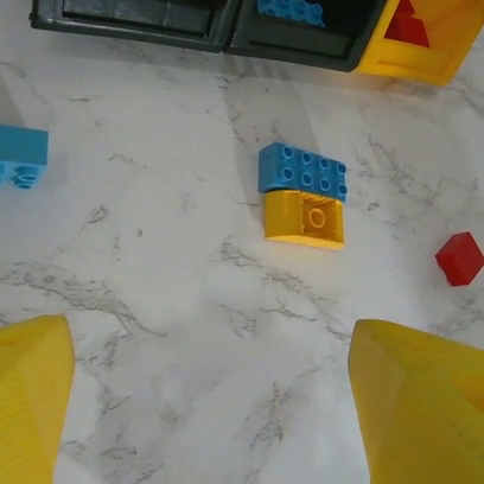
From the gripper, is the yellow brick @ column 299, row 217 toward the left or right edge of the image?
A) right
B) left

A

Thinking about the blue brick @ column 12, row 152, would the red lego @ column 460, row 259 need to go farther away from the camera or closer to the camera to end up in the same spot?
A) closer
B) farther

A

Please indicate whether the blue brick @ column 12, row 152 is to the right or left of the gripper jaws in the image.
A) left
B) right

A

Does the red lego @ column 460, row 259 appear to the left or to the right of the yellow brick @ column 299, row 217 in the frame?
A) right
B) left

A

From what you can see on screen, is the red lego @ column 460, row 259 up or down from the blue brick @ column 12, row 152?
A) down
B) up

A

